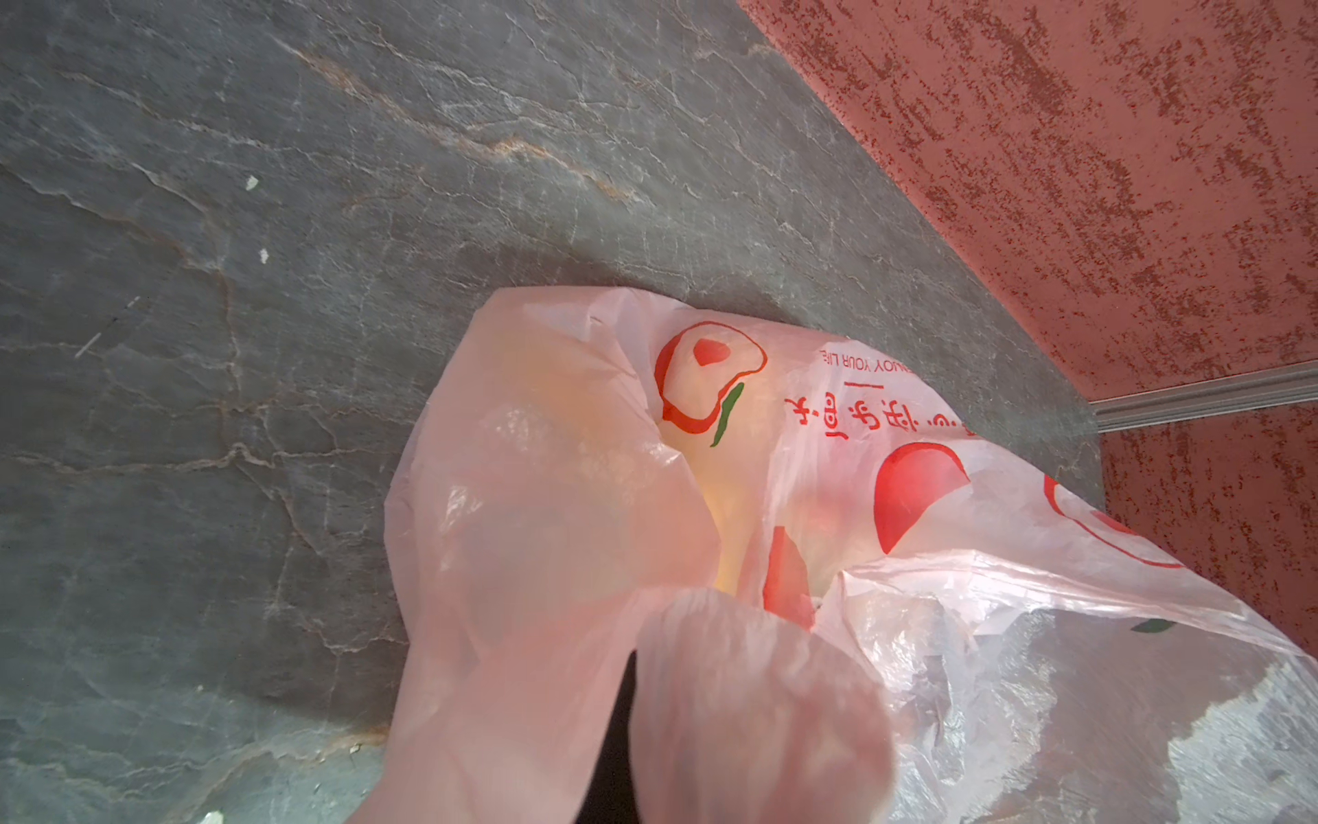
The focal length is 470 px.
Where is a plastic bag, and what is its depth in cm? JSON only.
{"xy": [771, 430], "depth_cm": 20.5}
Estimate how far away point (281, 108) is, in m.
0.197
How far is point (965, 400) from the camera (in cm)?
46.8
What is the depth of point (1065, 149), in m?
0.437
